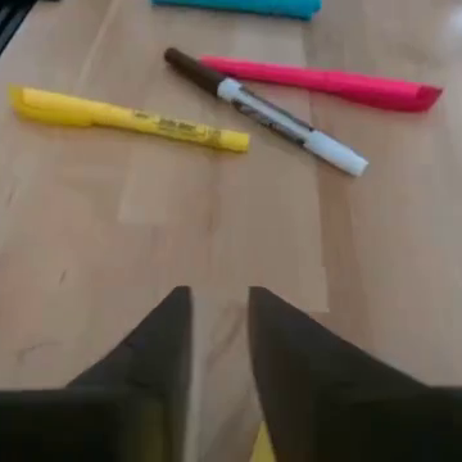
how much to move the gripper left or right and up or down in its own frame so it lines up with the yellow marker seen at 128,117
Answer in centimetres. Left 3.8 centimetres; up 3.6 centimetres.
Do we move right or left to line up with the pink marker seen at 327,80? Right.
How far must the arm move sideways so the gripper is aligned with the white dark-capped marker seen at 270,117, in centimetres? Right 3.5 centimetres.
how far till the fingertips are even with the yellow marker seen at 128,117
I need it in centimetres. Approximately 12.6 centimetres.
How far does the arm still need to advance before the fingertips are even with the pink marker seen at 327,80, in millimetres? Approximately 152 millimetres.
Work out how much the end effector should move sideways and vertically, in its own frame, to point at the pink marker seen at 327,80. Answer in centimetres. Right 7.1 centimetres; up 5.4 centimetres.
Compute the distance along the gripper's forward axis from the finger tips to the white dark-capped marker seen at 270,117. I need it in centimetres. Approximately 12.7 centimetres.
